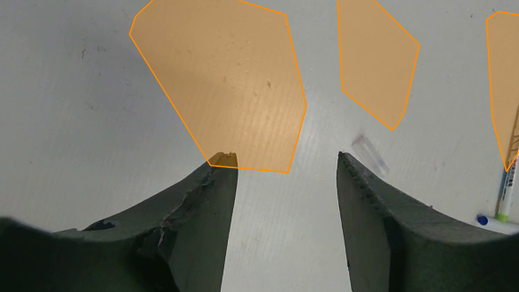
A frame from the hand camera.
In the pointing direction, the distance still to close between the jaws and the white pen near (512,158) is twelve centimetres.
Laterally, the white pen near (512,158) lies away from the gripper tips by twenty-four centimetres right.
